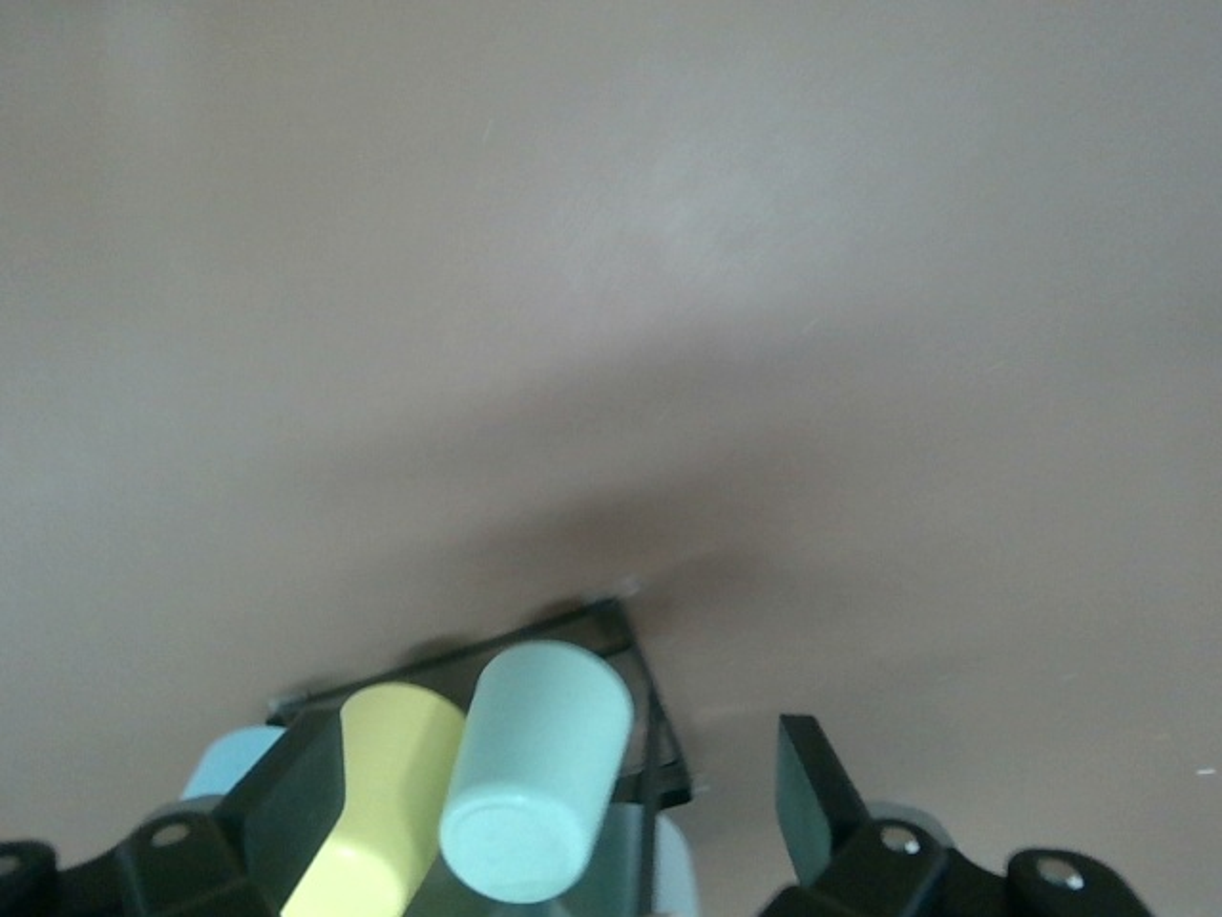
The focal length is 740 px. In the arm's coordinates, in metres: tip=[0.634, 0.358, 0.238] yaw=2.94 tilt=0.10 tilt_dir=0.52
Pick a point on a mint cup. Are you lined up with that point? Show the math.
Mint cup: pixel (543, 767)
Going straight down, the gripper lands at: (626, 488)
Gap right in the image ≈ -0.022 m
Gap up in the image ≈ -0.067 m
Image right, in the arm's axes = (cos(yaw), sin(yaw)) = (cos(2.94), sin(2.94)) = (-0.980, 0.200)
Image up, in the arm's axes = (-sin(yaw), cos(yaw)) = (-0.200, -0.980)
Move = gap right * image right + gap up * image up = -0.022 * (-0.980, 0.200) + (-0.067) * (-0.200, -0.980) = (0.035, 0.061) m
New position = tip + move = (0.634, 0.358) + (0.035, 0.061) = (0.669, 0.419) m
Distance to move = sqrt(0.035^2 + 0.061^2) = 0.070 m
Lined up (within 0.02 m)? 0.070 >= 0.02, so no
